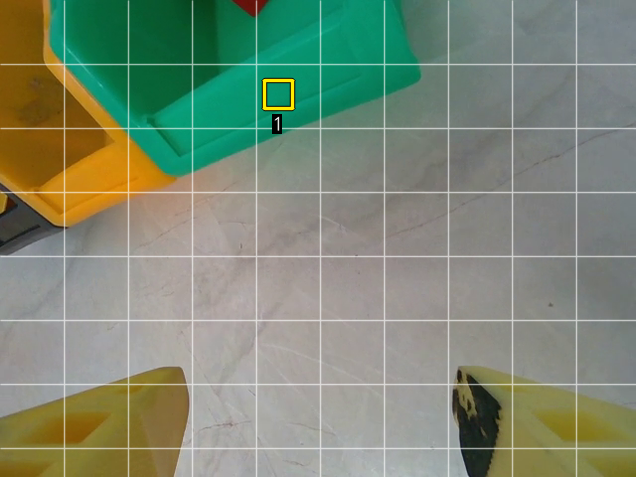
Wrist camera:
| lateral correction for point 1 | left by 1.4 cm |
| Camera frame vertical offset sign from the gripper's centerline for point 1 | up |
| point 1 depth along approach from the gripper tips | 7.6 cm |
